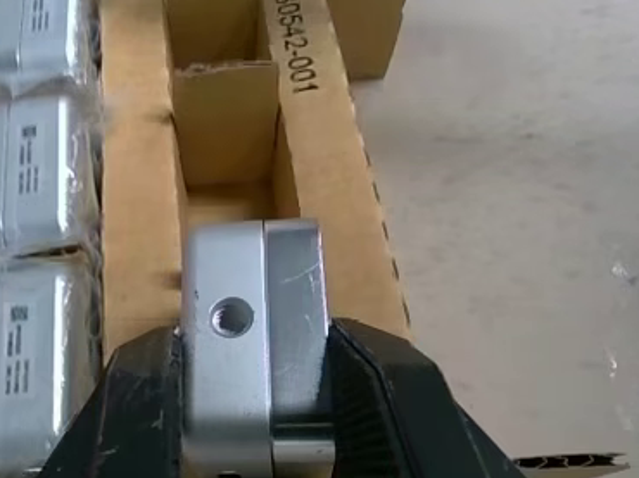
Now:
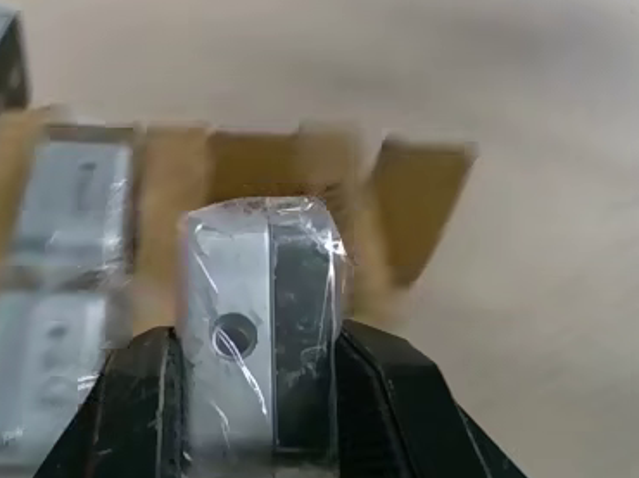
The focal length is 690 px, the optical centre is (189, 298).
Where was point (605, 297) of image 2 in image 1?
[570, 63]
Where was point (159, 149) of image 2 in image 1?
out of view
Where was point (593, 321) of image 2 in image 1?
[557, 87]
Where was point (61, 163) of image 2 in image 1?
out of view
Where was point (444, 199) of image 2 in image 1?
out of view
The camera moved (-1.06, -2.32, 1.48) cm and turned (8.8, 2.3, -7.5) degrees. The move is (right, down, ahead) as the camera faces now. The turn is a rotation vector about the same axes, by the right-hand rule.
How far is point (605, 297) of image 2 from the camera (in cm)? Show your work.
In image 1: (570, 63)
Lens distortion: small
Without the rotation = (570, 63) rotated by (-8.8, -2.3, 7.5) degrees = (542, 226)
Parallax in y = 226 - 297 = -71 px
Pixels from centre = 226 - 298 = -72 px
Depth = (focal length * move down - pixels from centre * move ahead) / parallax = (690 * (-2.32) - (-72) * 1.48) / (-71) = (-1600.8 - (-106.56)) / (-71) = -1494.24 / (-71) = 21.0 cm
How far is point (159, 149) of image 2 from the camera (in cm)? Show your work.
In image 1: out of view, so can't triangulate
Estimated depth ~ 17.8 cm
